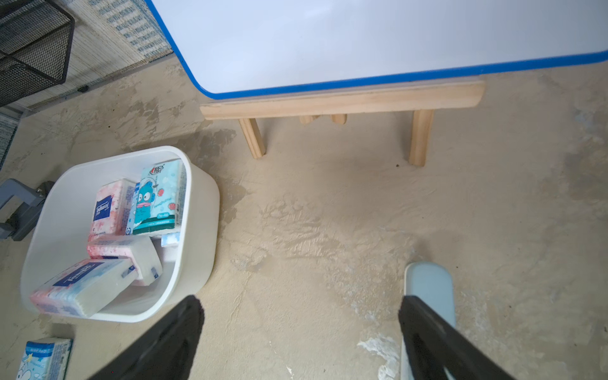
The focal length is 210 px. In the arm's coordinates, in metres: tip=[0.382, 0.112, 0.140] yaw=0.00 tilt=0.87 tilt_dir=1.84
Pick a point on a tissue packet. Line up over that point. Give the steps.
Tissue packet: at (161, 194)
Where the gripper would land: (340, 291)
Error right in the image ≈ -0.178 m
Error up in the image ≈ 0.088 m
Image right, in the arm's axes = (cos(yaw), sin(yaw)) = (cos(0.00), sin(0.00)) = (1.000, 0.000)
Image up, in the arm's axes = (-sin(yaw), cos(yaw)) = (0.000, 1.000)
Move = error right · image right + error up · image up = -0.178 · (1.000, 0.000) + 0.088 · (0.000, 1.000) = (-0.178, 0.088) m
Target = tip + move = (0.382, 0.112) + (-0.178, 0.088) = (0.204, 0.200) m
Distance to move = √((-0.178)² + 0.088²) = 0.199 m
Lined up before the move (within 0.02 m)? 0.199 ≥ 0.02, so no
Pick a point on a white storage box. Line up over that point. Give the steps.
White storage box: at (58, 246)
Where the gripper would land: (340, 291)
Error right in the image ≈ -0.357 m
Error up in the image ≈ 0.042 m
Image right, in the arm's axes = (cos(yaw), sin(yaw)) = (cos(0.00), sin(0.00)) = (1.000, 0.000)
Image up, in the arm's axes = (-sin(yaw), cos(yaw)) = (0.000, 1.000)
Move = error right · image right + error up · image up = -0.357 · (1.000, 0.000) + 0.042 · (0.000, 1.000) = (-0.357, 0.042) m
Target = tip + move = (0.382, 0.112) + (-0.357, 0.042) = (0.025, 0.154) m
Distance to move = √((-0.357)² + 0.042²) = 0.359 m
Lined up before the move (within 0.02 m)? 0.359 ≥ 0.02, so no
